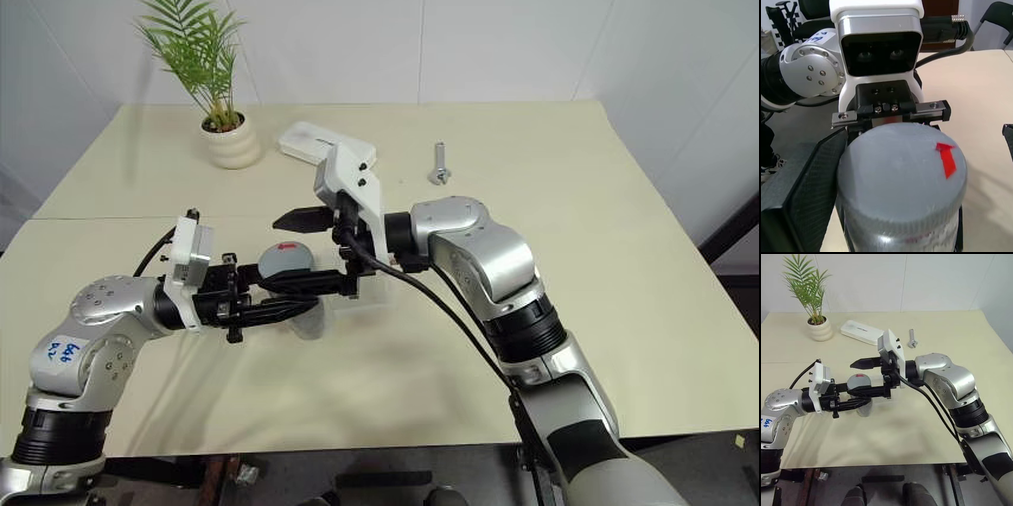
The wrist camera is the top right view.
Ignore everything else; how wide is the lid seen at 902,166 in metres?
approximately 0.046 m
Distance of the lid seen at 902,166 from the lens in metres?
approximately 0.082 m
